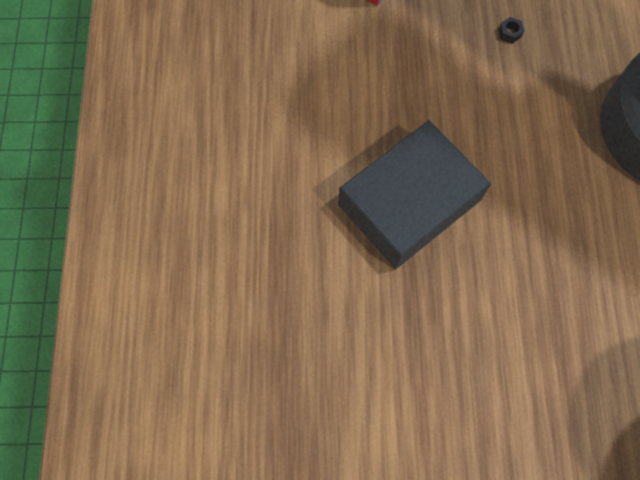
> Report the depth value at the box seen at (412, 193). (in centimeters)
That's 34.9cm.
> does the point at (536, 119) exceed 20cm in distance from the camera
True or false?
true
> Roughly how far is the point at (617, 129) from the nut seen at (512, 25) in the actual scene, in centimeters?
That's roughly 9.3cm.
